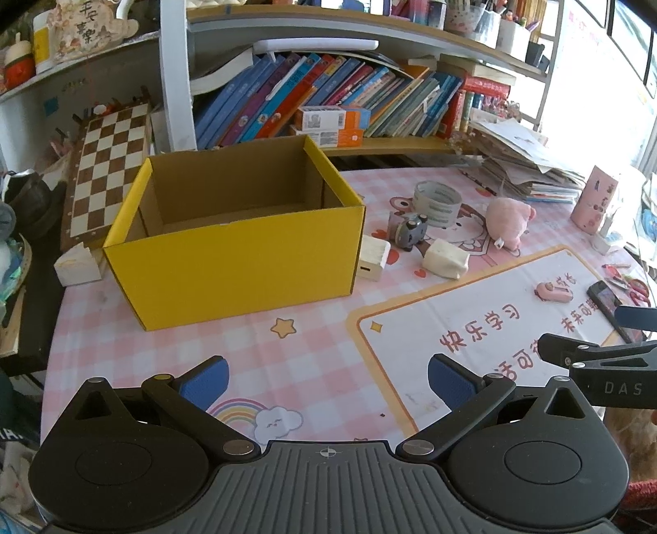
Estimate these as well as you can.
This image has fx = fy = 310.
how about the yellow box at pixel (230, 251), is it farther than 500 millimetres from the camera -> No
quick q: pixel (263, 404) under 130 millimetres from the cam? -> No
What distance separates pixel (94, 337) from the camera? Give it in mm. No need to be exact. Say it as you would aloud. -> Two hundred seventy-three millimetres
